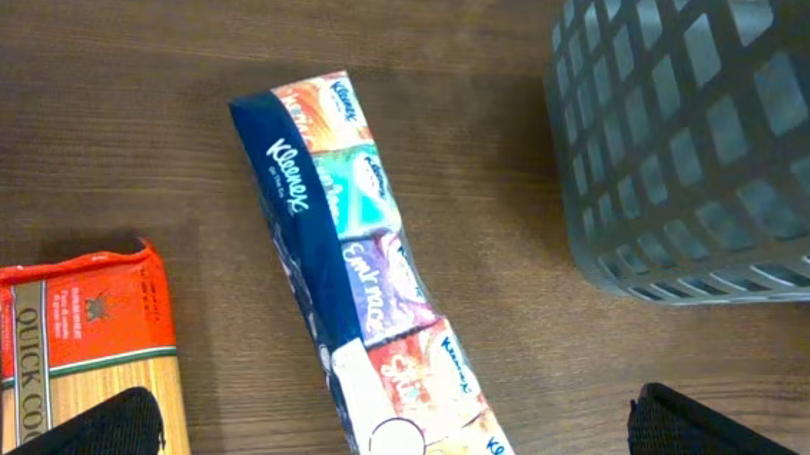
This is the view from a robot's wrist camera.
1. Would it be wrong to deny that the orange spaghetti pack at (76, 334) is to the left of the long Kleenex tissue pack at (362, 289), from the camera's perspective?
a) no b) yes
b
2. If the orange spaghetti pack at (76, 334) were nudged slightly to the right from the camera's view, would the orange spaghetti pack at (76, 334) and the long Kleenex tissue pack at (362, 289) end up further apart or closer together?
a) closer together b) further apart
a
